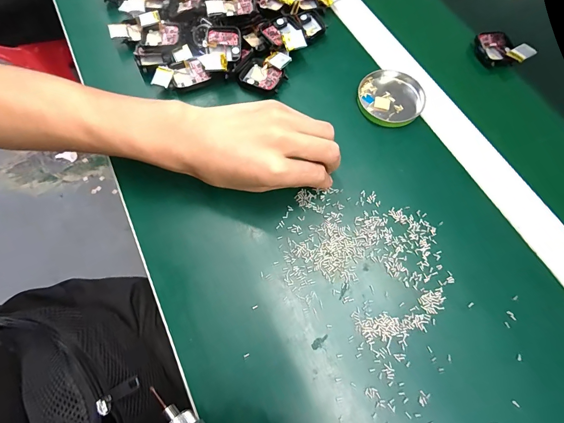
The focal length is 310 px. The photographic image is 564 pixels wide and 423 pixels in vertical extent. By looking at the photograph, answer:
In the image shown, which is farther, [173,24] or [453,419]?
[173,24]

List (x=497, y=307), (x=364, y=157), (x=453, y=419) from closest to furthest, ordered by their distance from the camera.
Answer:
(x=453, y=419), (x=497, y=307), (x=364, y=157)

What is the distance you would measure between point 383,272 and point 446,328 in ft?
0.20

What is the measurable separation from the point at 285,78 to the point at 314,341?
25.5cm

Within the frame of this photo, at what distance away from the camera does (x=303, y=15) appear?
352mm

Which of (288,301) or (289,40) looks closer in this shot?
(288,301)

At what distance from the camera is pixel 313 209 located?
0.28 m

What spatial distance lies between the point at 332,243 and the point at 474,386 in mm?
143

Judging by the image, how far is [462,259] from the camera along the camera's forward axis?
26.5 centimetres

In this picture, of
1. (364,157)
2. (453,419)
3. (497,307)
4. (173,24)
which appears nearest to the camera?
(453,419)

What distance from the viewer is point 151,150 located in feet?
0.78

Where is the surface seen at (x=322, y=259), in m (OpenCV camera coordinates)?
(0.034, 0.040, 0.264)

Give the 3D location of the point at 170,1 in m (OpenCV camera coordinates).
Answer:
(-0.126, -0.238, 0.348)

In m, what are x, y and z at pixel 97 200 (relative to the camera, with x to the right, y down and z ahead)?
(-0.628, -0.038, 1.059)

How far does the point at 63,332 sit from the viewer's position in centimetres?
28.5

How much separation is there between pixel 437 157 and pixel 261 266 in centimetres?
19.6

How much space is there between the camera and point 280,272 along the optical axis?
26.0 cm

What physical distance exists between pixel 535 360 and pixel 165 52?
0.43 metres

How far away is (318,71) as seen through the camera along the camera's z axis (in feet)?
1.11

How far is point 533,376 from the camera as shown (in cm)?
23.4

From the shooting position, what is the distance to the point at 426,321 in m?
0.25

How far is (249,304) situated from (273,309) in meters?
0.02
